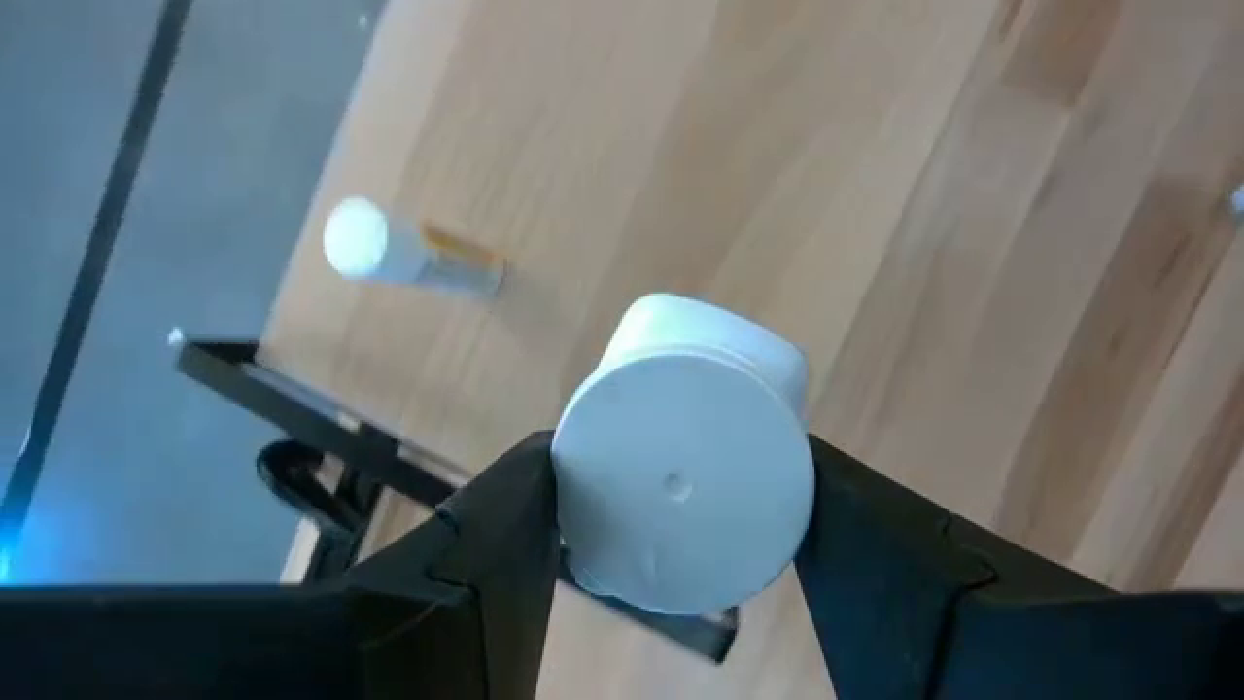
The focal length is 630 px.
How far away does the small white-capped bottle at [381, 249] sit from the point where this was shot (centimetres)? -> 15.1 cm
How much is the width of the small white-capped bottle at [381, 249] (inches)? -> 0.6 in
